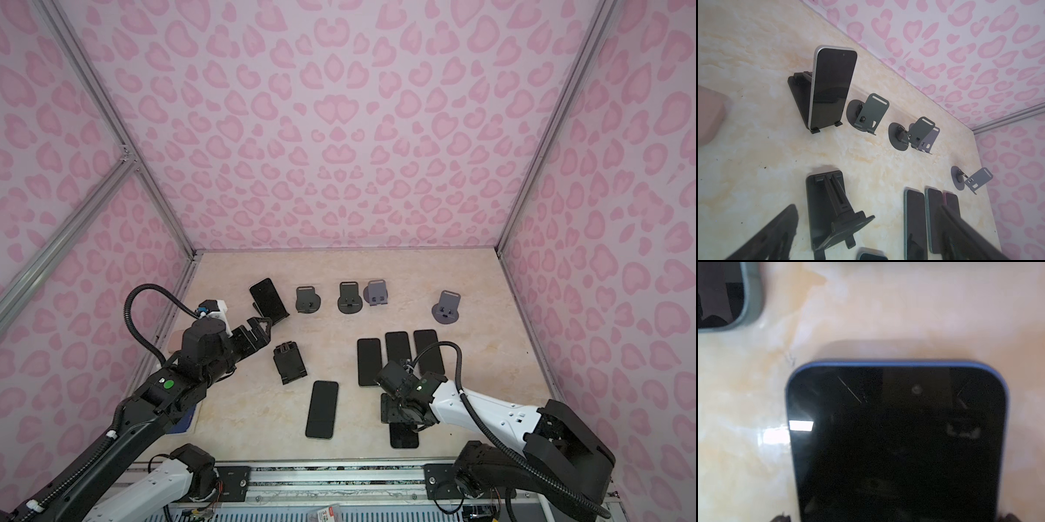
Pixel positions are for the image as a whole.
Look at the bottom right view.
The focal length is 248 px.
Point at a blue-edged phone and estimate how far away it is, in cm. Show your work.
Location: (897, 472)
Opposite edges: (796, 484), (999, 484)
Apparent size = 999 − 796 = 203 px
Actual size ≈ 7.3 cm
Distance = focal length × actual size ÷ apparent size = 248 × 7.3 ÷ 203 = 8.9 cm
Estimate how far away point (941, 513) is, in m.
0.09
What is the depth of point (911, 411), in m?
0.08
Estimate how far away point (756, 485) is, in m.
0.10
